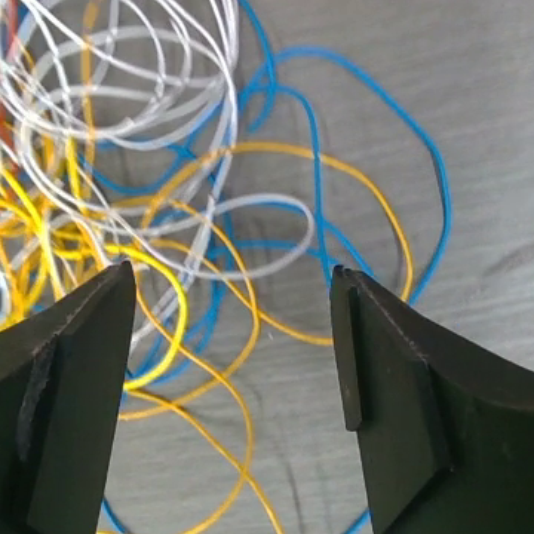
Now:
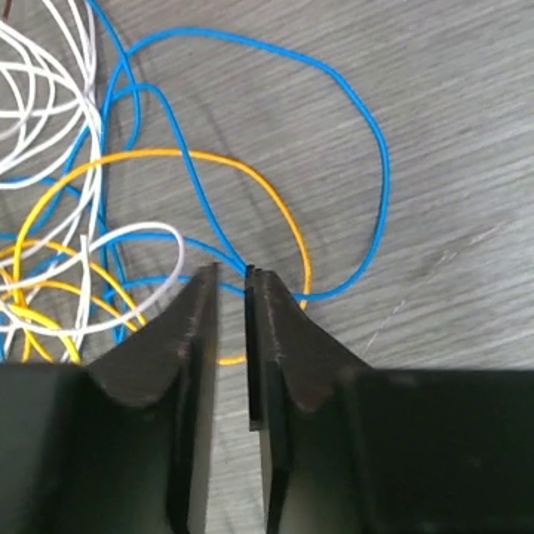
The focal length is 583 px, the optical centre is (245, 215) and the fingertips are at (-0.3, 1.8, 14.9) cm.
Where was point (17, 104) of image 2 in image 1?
[159, 70]
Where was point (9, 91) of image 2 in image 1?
[155, 57]
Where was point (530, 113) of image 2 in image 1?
out of view
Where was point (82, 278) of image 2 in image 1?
[196, 235]
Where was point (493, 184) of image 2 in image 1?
out of view
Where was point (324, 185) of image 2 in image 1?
[422, 183]
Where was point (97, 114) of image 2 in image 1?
[234, 94]
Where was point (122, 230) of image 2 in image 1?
[246, 199]
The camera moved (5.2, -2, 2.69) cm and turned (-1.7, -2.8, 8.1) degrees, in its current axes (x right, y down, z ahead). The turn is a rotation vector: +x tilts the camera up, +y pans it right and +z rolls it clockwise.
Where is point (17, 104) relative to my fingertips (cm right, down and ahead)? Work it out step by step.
Match in image 1: (159, 70)
Lens distortion: small
With the camera's turn undone = (159, 70) rotated by (1.7, 2.8, -8.1) degrees = (167, 64)
Shift in x = 167 - 17 = 150 px
Pixels from centre = 167 - 245 = -78 px
Depth = (focal length * move right - pixels from centre * move ahead) / shift = (583 * 5.2 - (-78) * 2.69) / 150 = (3031.6 - (-209.82)) / 150 = 3241.42 / 150 = 21.6 cm
Right of the camera = (x - centre x) * depth / focal length = (17 - 245) * 21.6 / 583 = -8.4 cm
Down from the camera = (y - centre y) * depth / focal length = (104 - 215) * 21.6 / 583 = -4.1 cm
From the fingertips = (right, down, depth) - fingertips = (-8.4, -4.1, 21.6) - (-0.3, 1.8, 14.9) = (-8.1, -5.9, 6.7) cm
Between the fingers? no
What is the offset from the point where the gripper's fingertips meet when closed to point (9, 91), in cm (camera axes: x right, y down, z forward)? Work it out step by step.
Match in image 1: (155, 57)
Lens distortion: small
With the camera's turn undone = (155, 57) rotated by (1.7, 2.8, -8.1) degrees = (161, 52)
Shift in x = 161 - 9 = 152 px
Pixels from centre = 161 - 245 = -84 px
Depth = (focal length * move right - pixels from centre * move ahead) / shift = (583 * 5.2 - (-84) * 2.69) / 152 = (3031.6 - (-225.96)) / 152 = 3257.56 / 152 = 21.4 cm
Right of the camera = (x - centre x) * depth / focal length = (9 - 245) * 21.4 / 583 = -8.7 cm
Down from the camera = (y - centre y) * depth / focal length = (91 - 215) * 21.4 / 583 = -4.6 cm
From the fingertips = (right, down, depth) - fingertips = (-8.7, -4.6, 21.4) - (-0.3, 1.8, 14.9) = (-8.4, -6.4, 6.5) cm
Between the fingers? no
